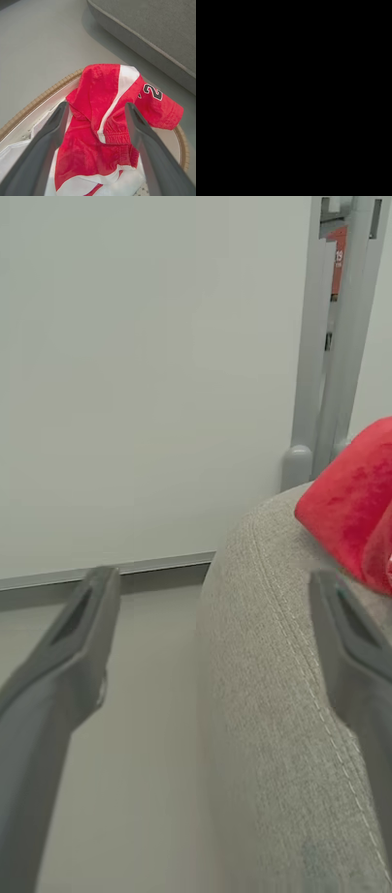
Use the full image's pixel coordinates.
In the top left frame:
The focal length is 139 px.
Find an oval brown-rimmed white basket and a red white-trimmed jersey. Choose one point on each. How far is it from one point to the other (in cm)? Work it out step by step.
Oval brown-rimmed white basket: pixel (24, 111), depth ≈ 20.2 cm
Red white-trimmed jersey: pixel (93, 86), depth ≈ 24.4 cm
Difference across the image ≈ 10.8 cm
Depth difference = 24.4 - 20.2 = 4.2 cm
Total distance = √(difference across the image² + depth difference²) = √(10.8² + 4.2²) = 11.6 cm
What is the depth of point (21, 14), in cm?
45.9
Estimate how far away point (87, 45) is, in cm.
44.3
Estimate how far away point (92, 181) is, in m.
0.245
